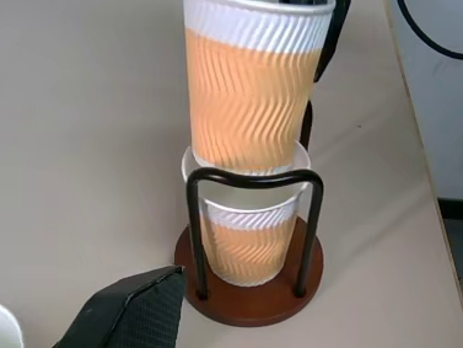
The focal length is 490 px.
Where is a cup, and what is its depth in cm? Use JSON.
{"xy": [253, 47], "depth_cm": 19.5}
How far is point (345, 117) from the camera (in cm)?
44.4
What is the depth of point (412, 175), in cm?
40.7
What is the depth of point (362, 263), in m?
0.352
